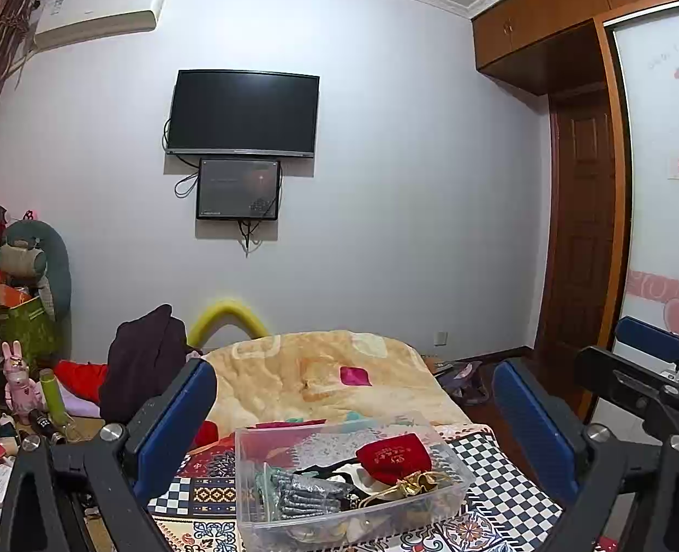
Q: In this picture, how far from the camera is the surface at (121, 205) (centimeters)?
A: 138.9 centimeters
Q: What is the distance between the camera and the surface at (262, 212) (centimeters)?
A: 153.5 centimeters
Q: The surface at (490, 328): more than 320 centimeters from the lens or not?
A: no
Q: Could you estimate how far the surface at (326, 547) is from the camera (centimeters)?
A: 27.9 centimeters
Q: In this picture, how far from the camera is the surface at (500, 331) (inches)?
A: 86.8 inches
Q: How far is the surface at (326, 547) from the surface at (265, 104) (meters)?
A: 1.652 meters
